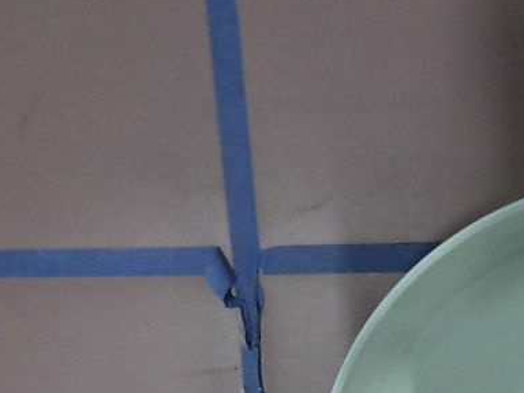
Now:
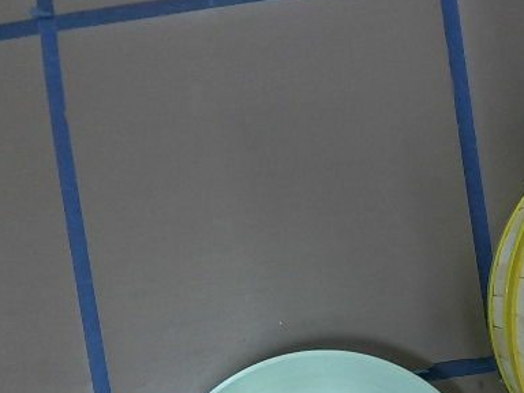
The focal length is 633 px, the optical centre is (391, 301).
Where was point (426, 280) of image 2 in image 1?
out of view
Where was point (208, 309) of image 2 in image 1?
[447, 78]
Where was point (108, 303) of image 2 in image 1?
[264, 46]
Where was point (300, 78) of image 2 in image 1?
out of view
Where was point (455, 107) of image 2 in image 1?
out of view
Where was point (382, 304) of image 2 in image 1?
out of view
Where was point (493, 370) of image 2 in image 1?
out of view
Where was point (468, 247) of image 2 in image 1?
out of view
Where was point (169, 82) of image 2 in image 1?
out of view
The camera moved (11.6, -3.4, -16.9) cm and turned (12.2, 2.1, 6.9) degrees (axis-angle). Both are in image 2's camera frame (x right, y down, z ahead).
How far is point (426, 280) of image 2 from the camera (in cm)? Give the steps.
In image 1: out of view, so can't triangulate
Depth ≈ 38.7 cm
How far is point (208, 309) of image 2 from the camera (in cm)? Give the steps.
In image 1: (447, 78)
Lens distortion: small
Without the rotation = (447, 78) rotated by (-12.2, -2.1, -6.9) degrees = (404, 218)
Parallax in x = 404 - 208 = 196 px
Pixels from centre = 404 - 391 = 13 px
Depth = (focal length · move right - pixels from centre · move ahead) / parallax = (633 · 11.6 - 13 · (-16.9)) / 196 = (7342.8 - (-219.7)) / 196 = 7562.5 / 196 = 38.6 cm
